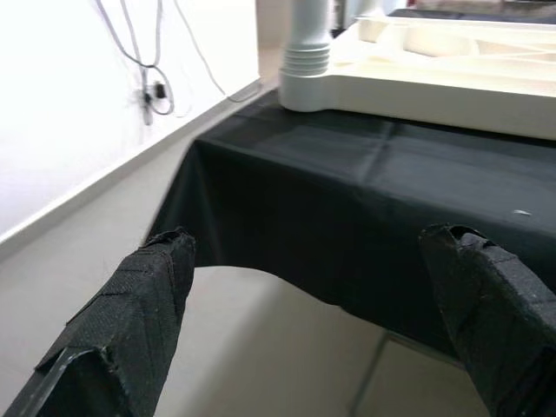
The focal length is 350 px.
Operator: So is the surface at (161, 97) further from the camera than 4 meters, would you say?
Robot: No
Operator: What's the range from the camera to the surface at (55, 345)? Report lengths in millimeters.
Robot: Maybe 61 millimeters.
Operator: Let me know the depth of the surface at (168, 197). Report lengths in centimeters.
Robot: The depth is 29 centimeters.
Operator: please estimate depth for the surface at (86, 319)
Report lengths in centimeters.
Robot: Roughly 6 centimeters from the viewpoint.
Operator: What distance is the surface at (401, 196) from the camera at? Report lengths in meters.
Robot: Maybe 0.23 meters.
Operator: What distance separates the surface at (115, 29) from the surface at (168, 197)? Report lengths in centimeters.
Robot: Best guess: 125 centimeters.
